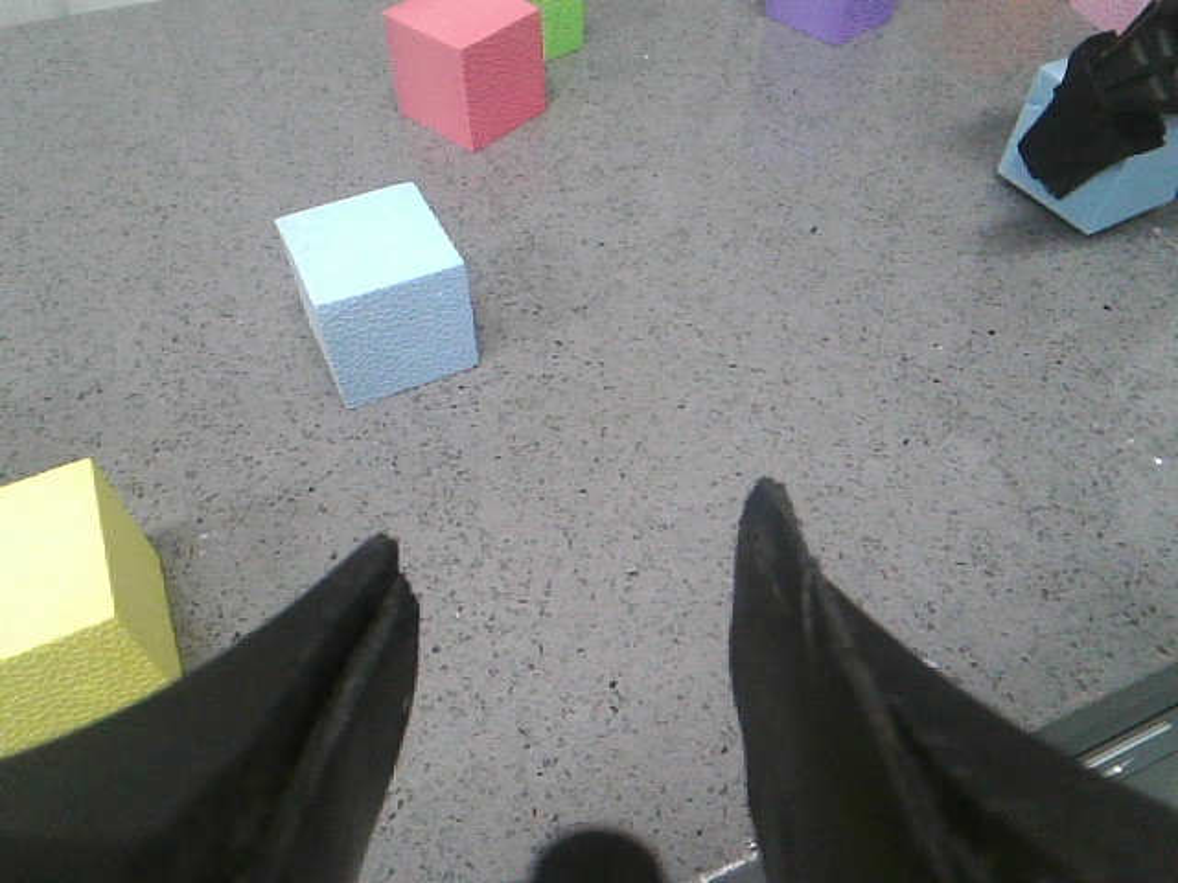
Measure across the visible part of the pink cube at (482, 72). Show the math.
Physical size ≈ 8.3 cm
Opposite edges: (395, 78), (544, 68)
Size in the image = sqrt((544 - 395)^2 + (78 - 68)^2) = 149 px
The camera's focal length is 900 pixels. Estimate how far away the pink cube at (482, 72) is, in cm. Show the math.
Depth = focal length * physical size / size in the image = 900 * 8.3 / 149 = 50.1 cm
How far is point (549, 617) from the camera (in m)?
0.313
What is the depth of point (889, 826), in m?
0.075
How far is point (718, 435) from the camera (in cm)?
36.6
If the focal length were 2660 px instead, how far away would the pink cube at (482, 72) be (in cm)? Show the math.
Depth = focal length * physical size / size in the image = 2660 * 8.3 / 149 = 148.2 cm
